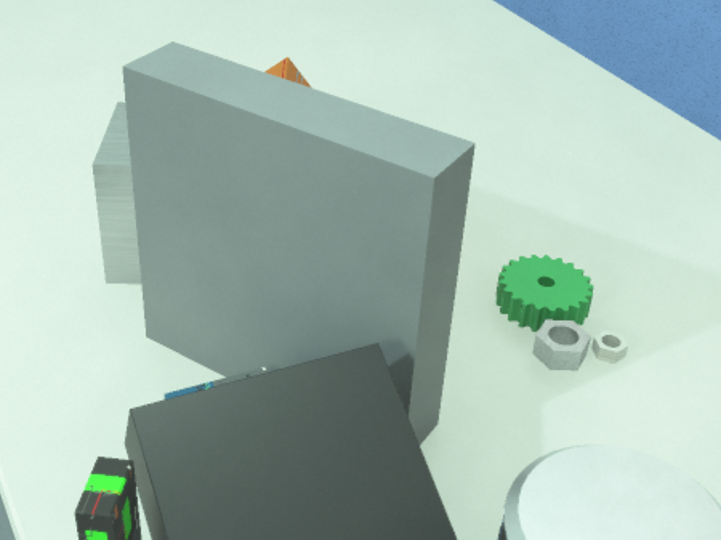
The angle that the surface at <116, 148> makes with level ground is 0 deg.
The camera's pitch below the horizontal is 36 deg.
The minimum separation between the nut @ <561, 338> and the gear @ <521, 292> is 0.4 cm.
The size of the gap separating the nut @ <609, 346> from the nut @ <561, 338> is 0.5 cm.
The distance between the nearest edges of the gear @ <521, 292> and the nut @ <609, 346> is 1.6 cm.
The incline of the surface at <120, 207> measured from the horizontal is 90 deg.
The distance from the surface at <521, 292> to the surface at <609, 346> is 5.6 cm.
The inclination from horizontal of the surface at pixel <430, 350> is 90 deg.
